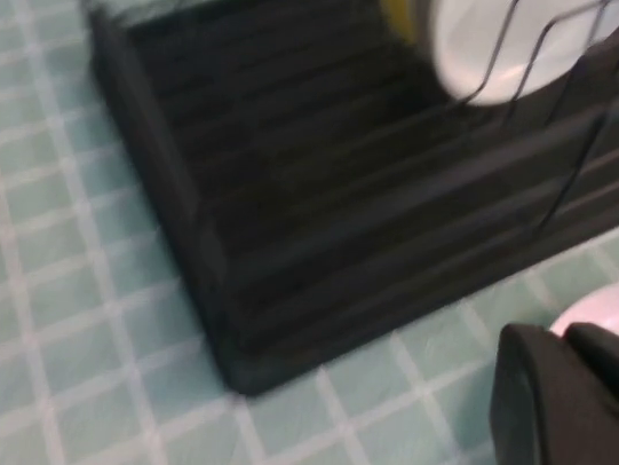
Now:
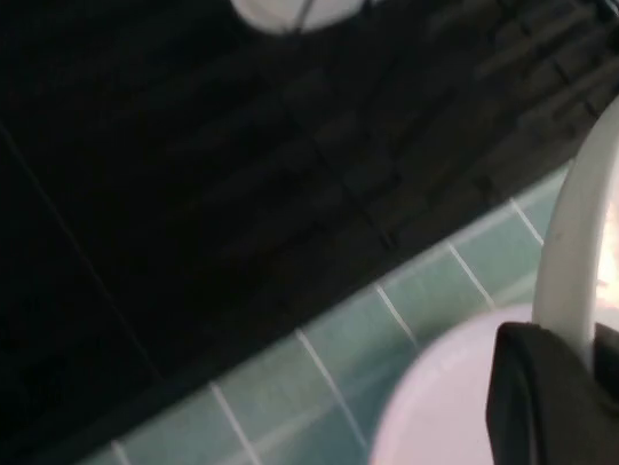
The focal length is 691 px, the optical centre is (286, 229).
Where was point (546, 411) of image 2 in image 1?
on the gripper
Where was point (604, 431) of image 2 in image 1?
on the gripper
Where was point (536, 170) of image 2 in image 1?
out of view
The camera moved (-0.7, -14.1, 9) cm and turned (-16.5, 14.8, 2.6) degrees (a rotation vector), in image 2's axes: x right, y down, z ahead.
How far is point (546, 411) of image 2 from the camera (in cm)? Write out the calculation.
Match in image 1: it moves with the camera, so can't triangulate
Estimated depth ≈ 8.2 cm
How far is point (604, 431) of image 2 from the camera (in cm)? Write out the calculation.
Match in image 1: it moves with the camera, so can't triangulate
Estimated depth ≈ 7.9 cm
